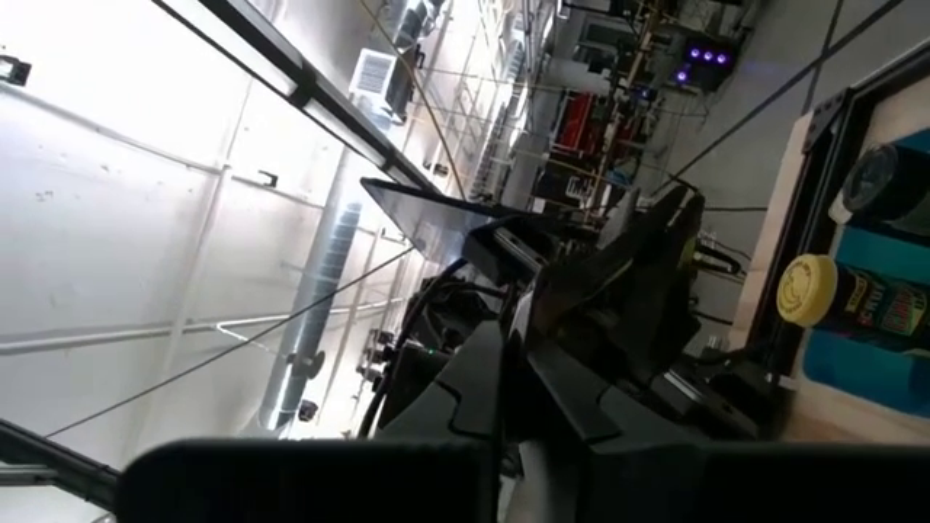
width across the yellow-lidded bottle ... 36 mm
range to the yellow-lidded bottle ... 311 mm
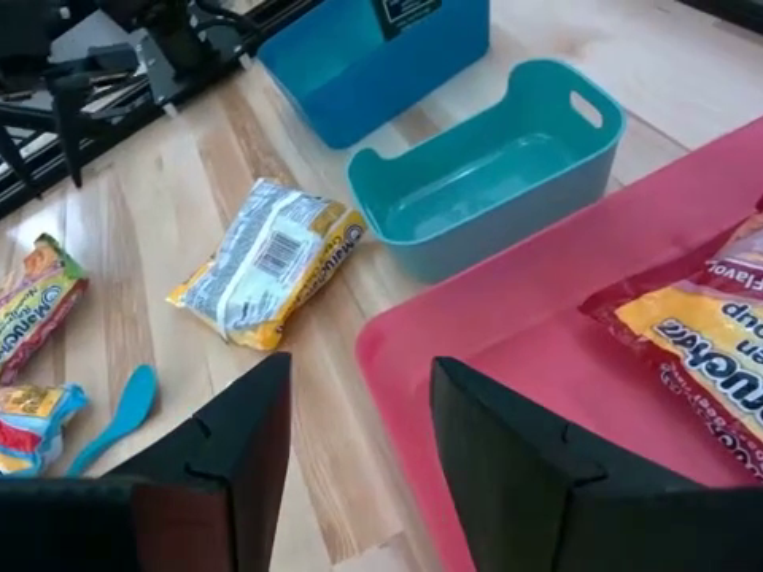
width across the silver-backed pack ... 121 mm
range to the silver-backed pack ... 364 mm
